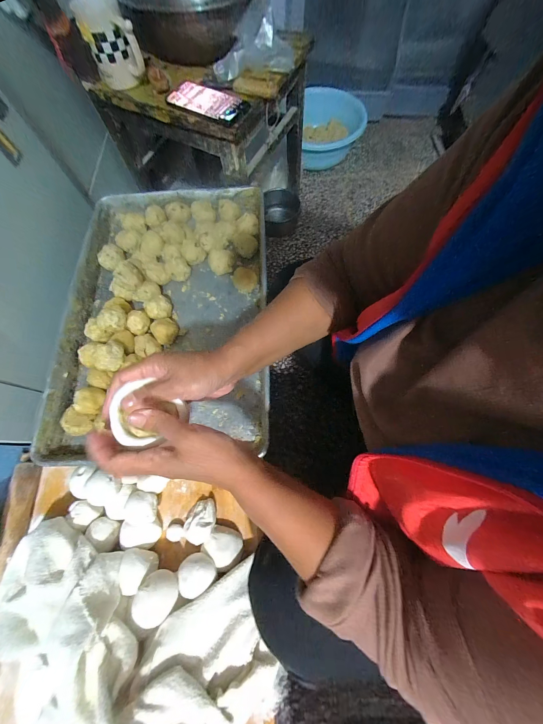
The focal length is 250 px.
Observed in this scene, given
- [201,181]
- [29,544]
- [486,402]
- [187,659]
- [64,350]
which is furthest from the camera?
[201,181]

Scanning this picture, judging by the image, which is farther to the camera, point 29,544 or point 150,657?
point 29,544

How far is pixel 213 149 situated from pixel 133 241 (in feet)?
0.88

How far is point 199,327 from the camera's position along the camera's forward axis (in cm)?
51.7

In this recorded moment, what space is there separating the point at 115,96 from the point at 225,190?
0.983ft

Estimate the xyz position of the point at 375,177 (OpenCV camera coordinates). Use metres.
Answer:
(0.422, -0.747, 1.011)

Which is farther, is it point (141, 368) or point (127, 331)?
point (127, 331)

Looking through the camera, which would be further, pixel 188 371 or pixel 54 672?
pixel 54 672

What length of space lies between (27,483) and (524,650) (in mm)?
622

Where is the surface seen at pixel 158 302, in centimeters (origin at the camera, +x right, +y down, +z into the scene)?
(-22.6, -12.0, 50.0)

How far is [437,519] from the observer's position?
179mm

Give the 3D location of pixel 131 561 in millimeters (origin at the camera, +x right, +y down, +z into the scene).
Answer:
(-202, 288, 360)

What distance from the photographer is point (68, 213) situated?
54.9cm

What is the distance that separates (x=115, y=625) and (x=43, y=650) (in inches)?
4.40

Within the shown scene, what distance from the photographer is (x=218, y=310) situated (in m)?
0.53

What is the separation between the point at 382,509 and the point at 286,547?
0.11 m

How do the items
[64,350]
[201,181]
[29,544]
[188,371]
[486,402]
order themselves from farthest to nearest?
[201,181] > [64,350] > [29,544] > [188,371] > [486,402]

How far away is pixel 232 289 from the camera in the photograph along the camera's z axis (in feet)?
1.78

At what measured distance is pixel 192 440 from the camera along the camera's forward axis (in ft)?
0.74

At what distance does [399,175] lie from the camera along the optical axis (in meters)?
0.98

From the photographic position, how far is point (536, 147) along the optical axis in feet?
0.41

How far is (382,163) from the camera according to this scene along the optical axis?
1.03m

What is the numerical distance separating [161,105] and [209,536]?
0.81 meters
